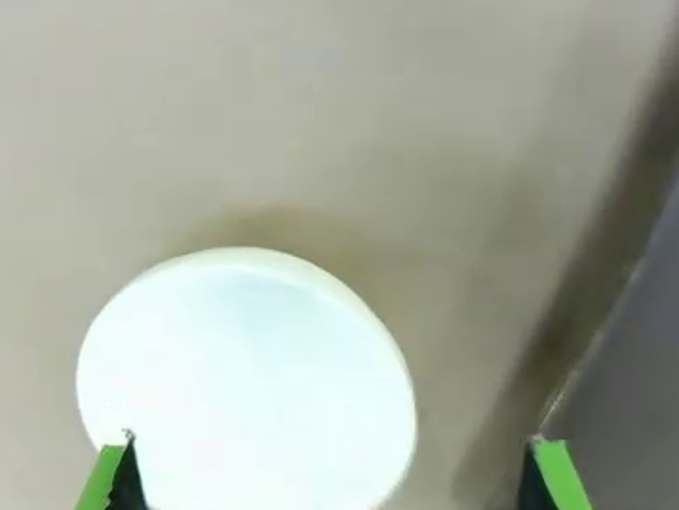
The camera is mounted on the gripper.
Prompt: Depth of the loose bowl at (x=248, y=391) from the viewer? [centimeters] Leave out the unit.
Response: 20.7

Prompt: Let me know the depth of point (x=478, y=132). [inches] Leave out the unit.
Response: 8.6

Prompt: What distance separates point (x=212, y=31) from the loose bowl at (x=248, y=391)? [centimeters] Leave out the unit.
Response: 11.5

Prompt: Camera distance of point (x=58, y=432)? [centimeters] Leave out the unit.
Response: 28.8

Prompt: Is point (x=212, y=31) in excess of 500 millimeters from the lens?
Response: No.

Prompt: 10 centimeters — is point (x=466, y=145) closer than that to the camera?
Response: No.

